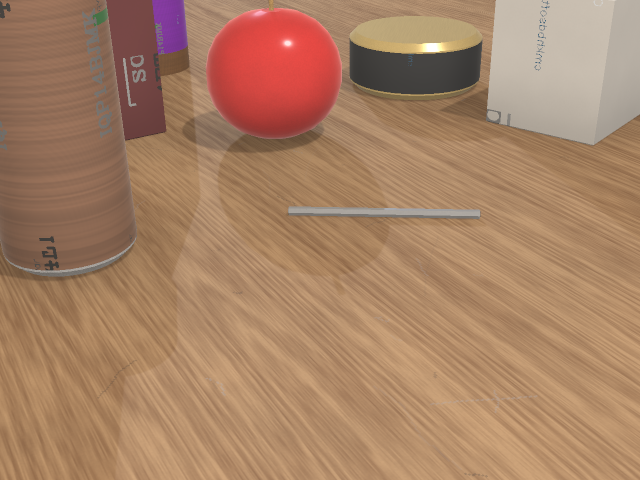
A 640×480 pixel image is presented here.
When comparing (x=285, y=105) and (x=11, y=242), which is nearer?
(x=11, y=242)

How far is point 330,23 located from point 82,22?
441mm

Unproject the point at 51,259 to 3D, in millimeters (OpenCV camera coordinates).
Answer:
(-101, 7, 307)

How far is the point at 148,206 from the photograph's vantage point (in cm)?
37.1

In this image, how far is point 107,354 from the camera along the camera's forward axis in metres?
0.27

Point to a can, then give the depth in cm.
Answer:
(415,57), 48.7 cm

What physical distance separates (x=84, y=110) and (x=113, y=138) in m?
0.02

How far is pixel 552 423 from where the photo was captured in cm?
23.4

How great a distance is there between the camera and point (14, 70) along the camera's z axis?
10.77 inches

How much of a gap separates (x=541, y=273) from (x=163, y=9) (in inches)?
13.48

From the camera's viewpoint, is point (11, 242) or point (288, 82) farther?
point (288, 82)

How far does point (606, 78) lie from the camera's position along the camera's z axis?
41.5 centimetres

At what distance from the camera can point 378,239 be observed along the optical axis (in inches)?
13.32

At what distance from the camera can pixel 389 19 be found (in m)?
0.55

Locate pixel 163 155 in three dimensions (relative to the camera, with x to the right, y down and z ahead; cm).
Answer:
(-8.2, -4.4, 42.7)

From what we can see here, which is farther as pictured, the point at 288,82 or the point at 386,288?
the point at 288,82

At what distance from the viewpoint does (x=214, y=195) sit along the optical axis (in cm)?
38.1

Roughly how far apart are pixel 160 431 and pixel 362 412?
0.193ft
